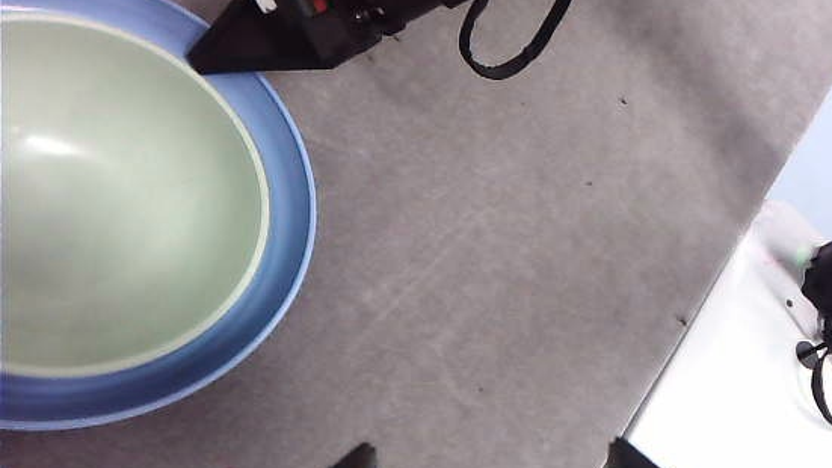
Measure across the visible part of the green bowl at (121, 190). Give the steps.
True span ≈ 13.4 cm
Edge pixels: (134, 36), (134, 366)
Span in pixels = 366 − 36 = 330 px
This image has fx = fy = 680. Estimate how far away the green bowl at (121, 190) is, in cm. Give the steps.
Distance = focal length × true span / span in pixels = 680 × 13.4 / 330 = 27.6 cm
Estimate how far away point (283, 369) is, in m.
0.322
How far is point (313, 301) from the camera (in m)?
0.339
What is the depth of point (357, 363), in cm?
33.8
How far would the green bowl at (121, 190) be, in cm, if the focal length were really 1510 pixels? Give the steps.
Distance = focal length × true span / span in pixels = 1510 × 13.4 / 330 = 61.3 cm
